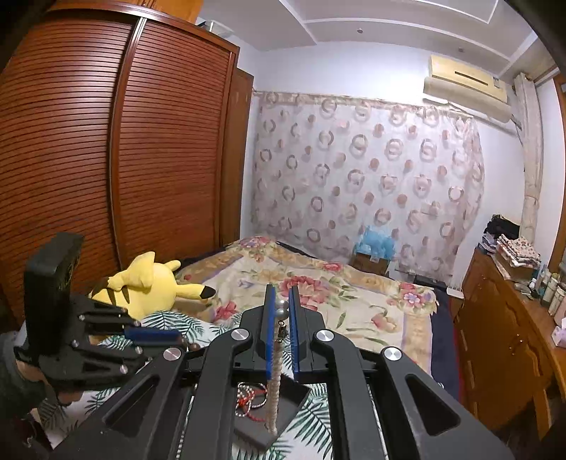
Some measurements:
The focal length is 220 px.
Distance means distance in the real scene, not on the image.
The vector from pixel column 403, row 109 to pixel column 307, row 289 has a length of 5.6 ft.
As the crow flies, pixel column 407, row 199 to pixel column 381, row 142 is 1.8 ft.
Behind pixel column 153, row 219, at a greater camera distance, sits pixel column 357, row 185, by 2.9 ft.
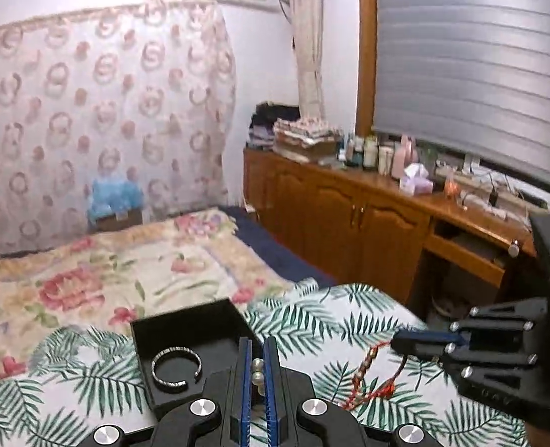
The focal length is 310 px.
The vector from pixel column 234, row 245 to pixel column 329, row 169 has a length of 2.4 ft.
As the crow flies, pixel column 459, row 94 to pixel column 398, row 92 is 1.3 ft.
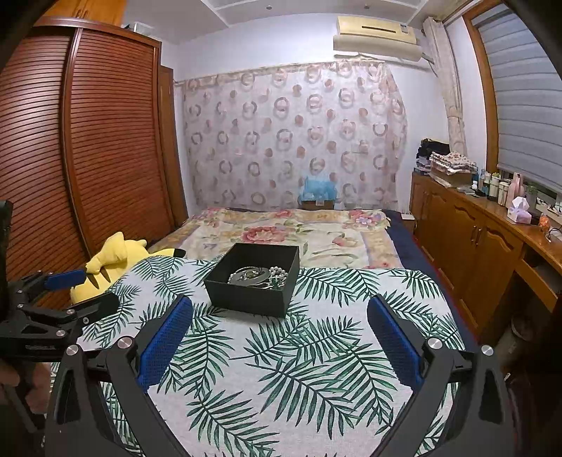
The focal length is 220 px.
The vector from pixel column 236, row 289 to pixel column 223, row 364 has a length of 0.4 ft.
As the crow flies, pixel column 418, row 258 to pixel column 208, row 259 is 3.4 ft.
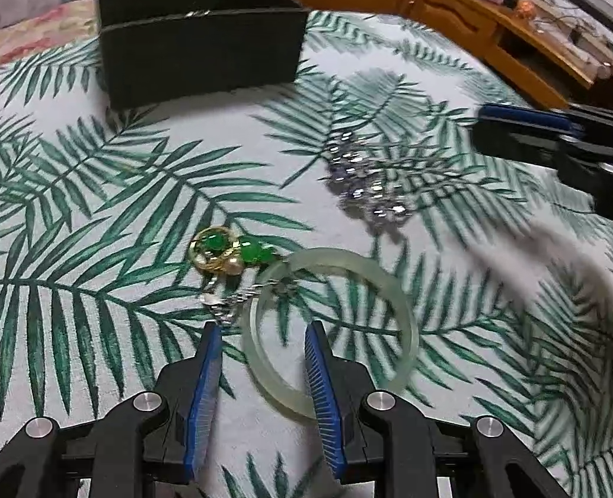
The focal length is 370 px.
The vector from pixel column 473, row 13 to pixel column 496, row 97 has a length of 3.3 ft.
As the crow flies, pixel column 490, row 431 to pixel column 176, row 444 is 0.2 ft.
